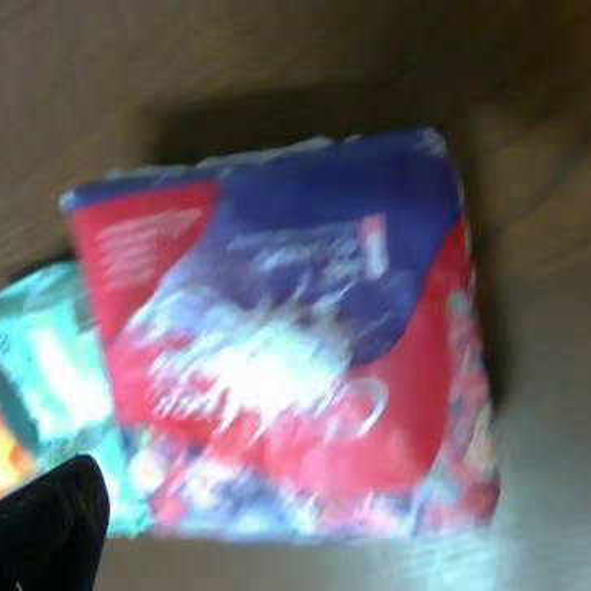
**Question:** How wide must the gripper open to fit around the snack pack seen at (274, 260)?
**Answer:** 11.6 centimetres

